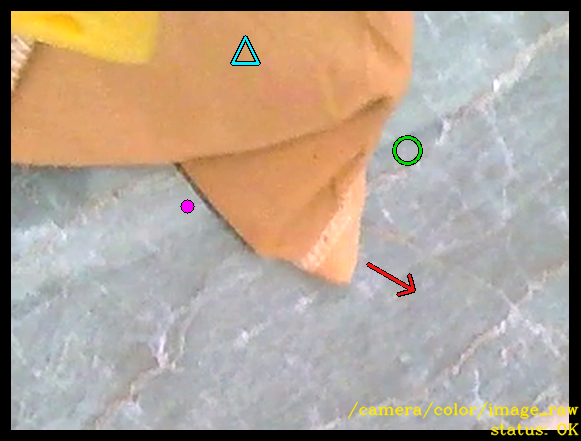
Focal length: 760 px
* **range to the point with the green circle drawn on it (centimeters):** 24.9
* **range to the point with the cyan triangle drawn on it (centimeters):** 21.1
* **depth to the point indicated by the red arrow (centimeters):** 25.1
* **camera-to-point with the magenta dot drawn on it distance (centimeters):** 22.9
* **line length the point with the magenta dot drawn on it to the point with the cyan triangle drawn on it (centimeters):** 4.9
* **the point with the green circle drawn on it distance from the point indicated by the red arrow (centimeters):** 4.6
